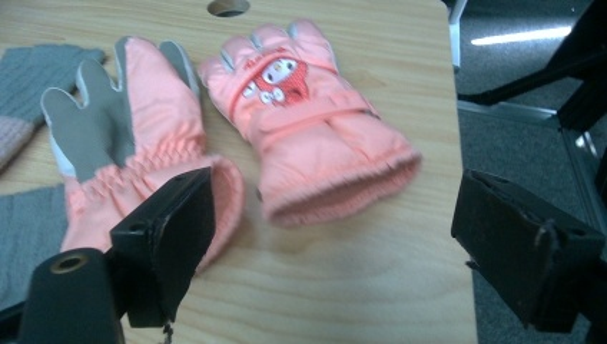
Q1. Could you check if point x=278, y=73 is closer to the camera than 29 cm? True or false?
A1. true

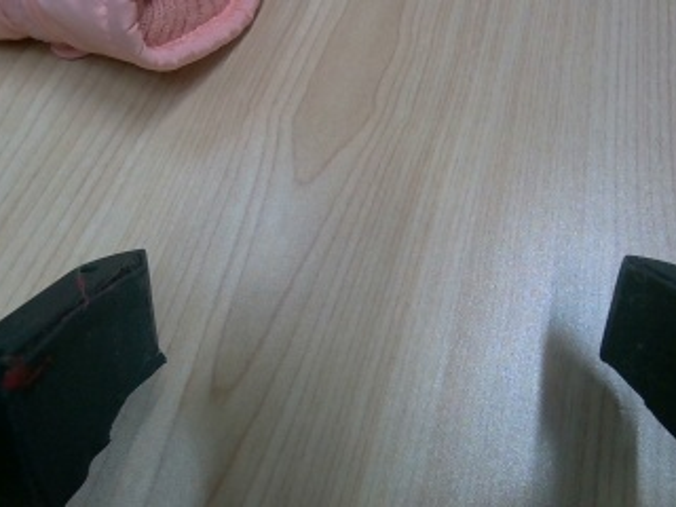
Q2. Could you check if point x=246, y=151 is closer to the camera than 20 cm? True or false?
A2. true

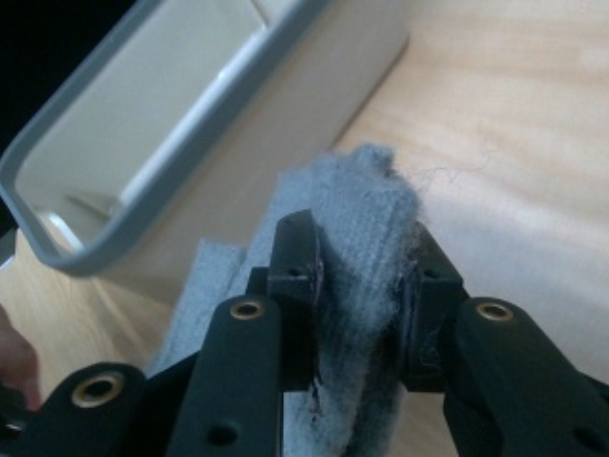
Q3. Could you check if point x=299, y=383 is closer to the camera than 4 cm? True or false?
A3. false

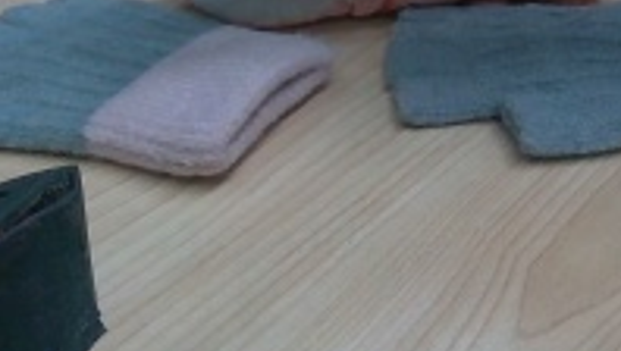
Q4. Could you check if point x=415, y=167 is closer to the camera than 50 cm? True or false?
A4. true

